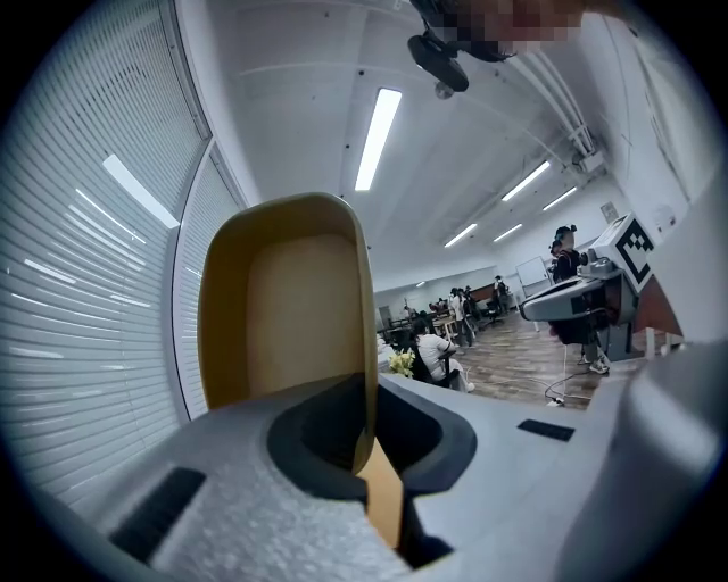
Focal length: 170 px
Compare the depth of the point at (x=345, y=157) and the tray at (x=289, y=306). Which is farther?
the point at (x=345, y=157)

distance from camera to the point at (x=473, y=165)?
279.2 centimeters

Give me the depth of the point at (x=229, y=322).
12.7 centimeters

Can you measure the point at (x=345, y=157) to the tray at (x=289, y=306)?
304.2 centimeters

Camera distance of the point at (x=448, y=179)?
315.0 centimeters

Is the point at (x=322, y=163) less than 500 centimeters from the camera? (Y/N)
Y

